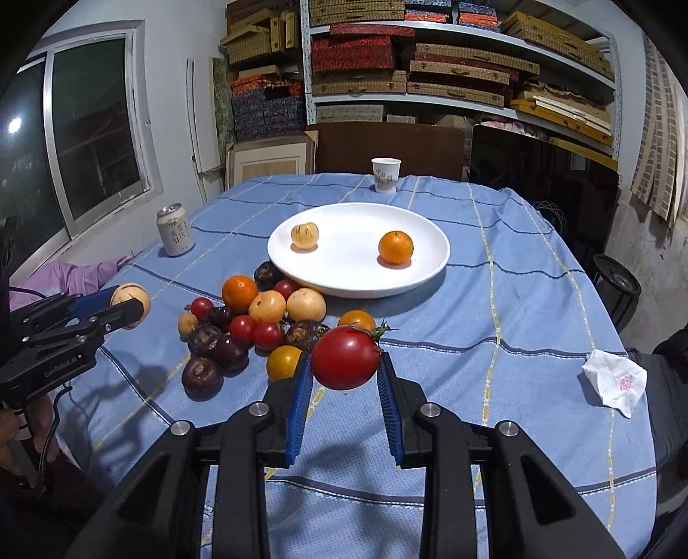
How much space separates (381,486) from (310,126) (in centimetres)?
164.3

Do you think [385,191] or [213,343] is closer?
[213,343]

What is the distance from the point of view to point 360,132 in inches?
49.94

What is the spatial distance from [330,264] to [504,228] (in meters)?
0.350

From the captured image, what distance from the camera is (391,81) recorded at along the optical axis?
3.448 ft

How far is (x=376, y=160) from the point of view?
59.9 cm

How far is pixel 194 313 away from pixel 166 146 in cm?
144.7

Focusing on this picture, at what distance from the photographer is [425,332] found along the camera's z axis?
0.267m

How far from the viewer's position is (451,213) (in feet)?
1.700

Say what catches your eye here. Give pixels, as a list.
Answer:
- white plate (425, 275)

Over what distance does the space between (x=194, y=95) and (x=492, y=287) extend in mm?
1814

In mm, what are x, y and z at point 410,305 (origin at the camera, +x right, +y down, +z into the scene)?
(76, 15, 302)

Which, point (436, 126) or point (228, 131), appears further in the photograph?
point (228, 131)

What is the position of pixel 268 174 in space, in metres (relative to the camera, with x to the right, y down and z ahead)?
(-0.477, -0.728, 1.460)

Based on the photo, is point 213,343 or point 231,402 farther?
point 213,343

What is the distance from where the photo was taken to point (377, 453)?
6.50 inches

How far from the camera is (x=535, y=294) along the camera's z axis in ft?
0.968

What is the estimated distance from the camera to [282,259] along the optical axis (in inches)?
13.80
